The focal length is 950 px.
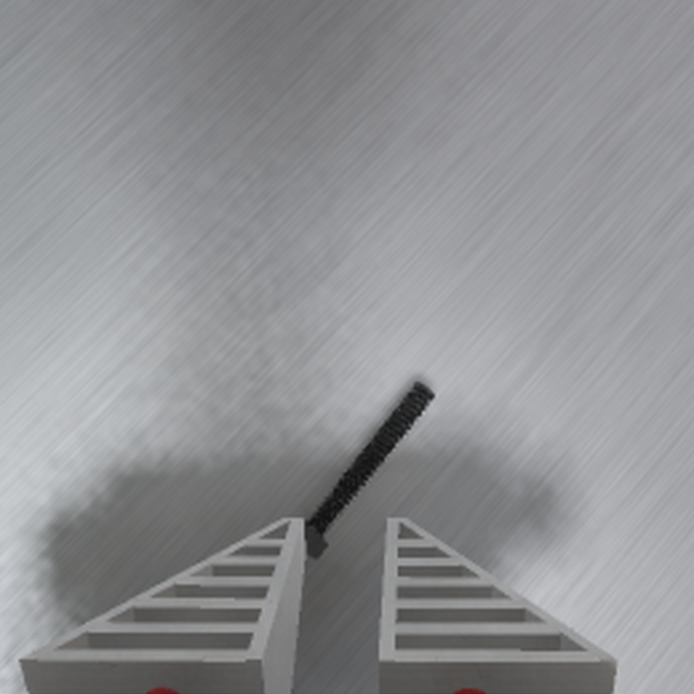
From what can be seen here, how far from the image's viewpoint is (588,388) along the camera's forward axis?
189mm

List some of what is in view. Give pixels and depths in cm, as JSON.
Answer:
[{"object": "bolt", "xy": [364, 465], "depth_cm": 17.6}]

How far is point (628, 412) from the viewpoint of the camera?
0.622 ft

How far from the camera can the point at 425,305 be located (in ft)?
0.61

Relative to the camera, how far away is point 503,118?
19.5 centimetres
